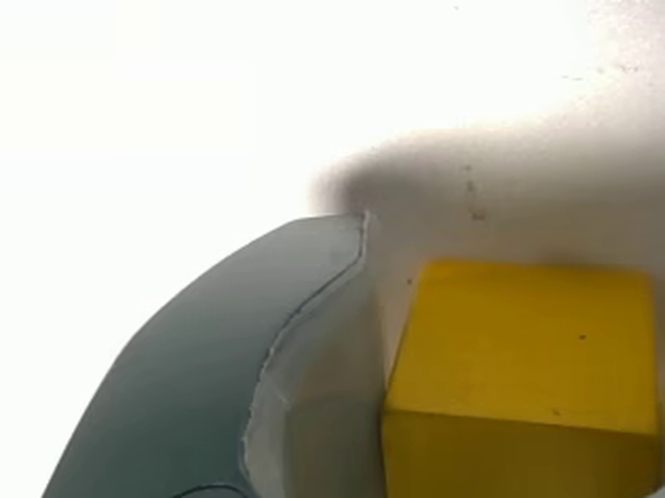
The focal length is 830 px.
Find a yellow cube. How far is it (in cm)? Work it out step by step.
Position in the image: (522, 423)
Edge pixels: (385, 408), (655, 393)
Apparent span = sqrt((655 - 385)^2 + (408 - 393)^2) = 270 px
Real span: about 3.8 cm
Depth = focal length * real span / apparent span = 830 * 3.8 / 270 = 11.7 cm
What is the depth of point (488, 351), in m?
0.127
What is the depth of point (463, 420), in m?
0.117
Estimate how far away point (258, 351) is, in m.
0.092
